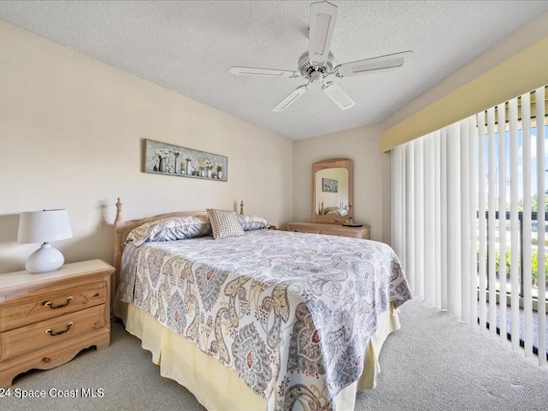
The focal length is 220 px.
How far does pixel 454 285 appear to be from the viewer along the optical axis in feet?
7.36

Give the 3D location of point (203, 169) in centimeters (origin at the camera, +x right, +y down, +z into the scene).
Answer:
(-95, -49, 311)

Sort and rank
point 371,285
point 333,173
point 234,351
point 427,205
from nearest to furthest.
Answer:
point 234,351, point 371,285, point 427,205, point 333,173

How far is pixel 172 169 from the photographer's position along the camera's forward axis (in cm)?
280

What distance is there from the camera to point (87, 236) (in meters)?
2.21

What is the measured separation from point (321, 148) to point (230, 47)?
105 inches

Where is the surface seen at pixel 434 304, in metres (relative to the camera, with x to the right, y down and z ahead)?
(1.88, 1.15, 2.52)

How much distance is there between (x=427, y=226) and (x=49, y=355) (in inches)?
143

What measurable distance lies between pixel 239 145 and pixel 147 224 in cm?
191

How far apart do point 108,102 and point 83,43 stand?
481 millimetres

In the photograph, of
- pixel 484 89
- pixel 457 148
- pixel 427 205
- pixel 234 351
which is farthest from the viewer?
pixel 427 205

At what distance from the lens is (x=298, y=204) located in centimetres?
459

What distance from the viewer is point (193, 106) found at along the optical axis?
2.99 m

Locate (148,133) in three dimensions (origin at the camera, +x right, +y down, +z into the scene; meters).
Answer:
(-1.41, -0.82, 2.61)

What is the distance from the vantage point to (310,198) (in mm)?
4370

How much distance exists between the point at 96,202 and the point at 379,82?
314cm

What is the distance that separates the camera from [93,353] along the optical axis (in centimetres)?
182

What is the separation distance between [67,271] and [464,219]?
3.50 metres

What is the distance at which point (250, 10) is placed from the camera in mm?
1538

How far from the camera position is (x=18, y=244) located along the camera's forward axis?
175 cm

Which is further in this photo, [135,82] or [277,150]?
[277,150]

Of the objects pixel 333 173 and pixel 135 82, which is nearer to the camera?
pixel 135 82

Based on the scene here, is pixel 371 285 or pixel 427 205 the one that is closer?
pixel 371 285
